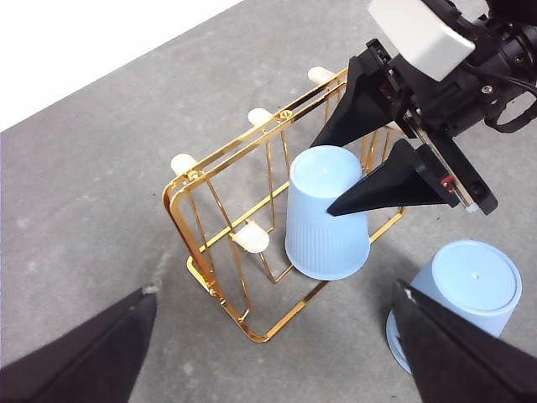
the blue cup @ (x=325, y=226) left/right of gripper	Right
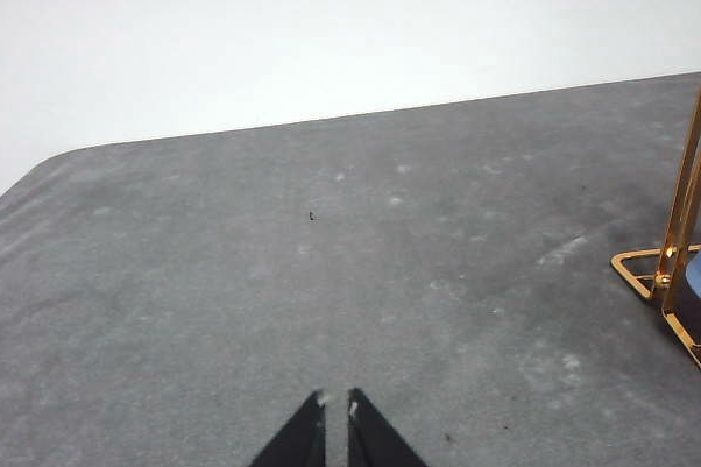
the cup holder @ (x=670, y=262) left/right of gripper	Right
